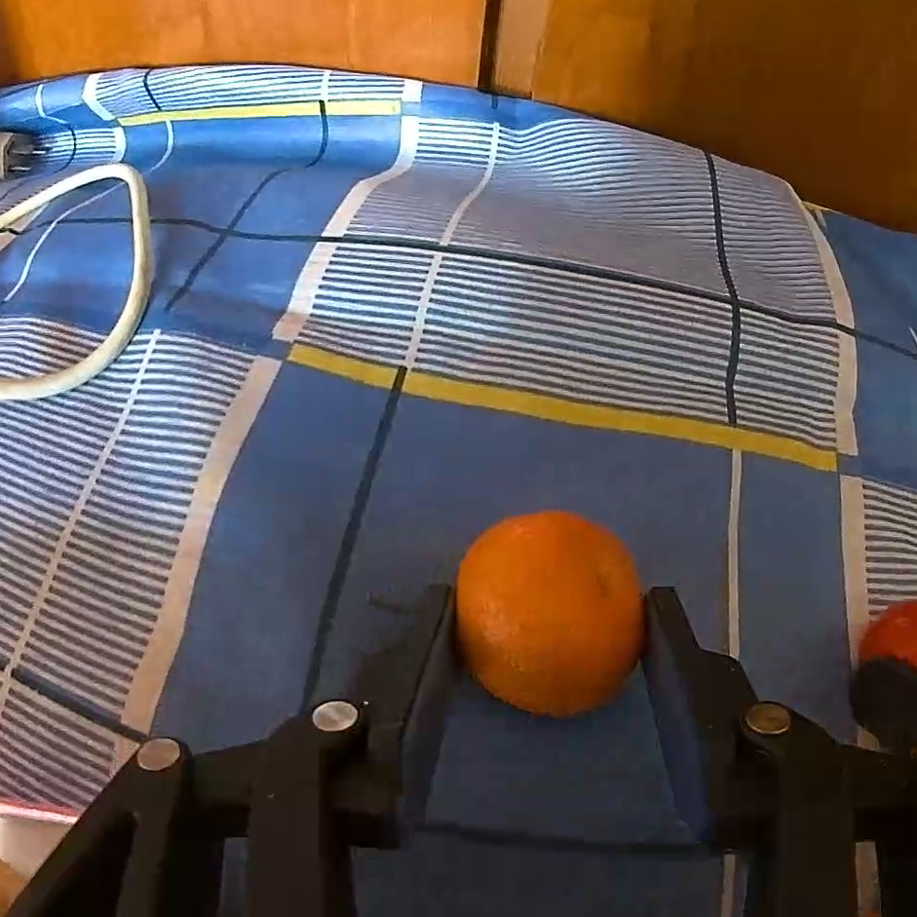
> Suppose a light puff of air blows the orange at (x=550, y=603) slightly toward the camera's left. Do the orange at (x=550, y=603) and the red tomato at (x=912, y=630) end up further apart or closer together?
further apart
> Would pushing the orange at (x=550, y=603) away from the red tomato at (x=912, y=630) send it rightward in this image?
no
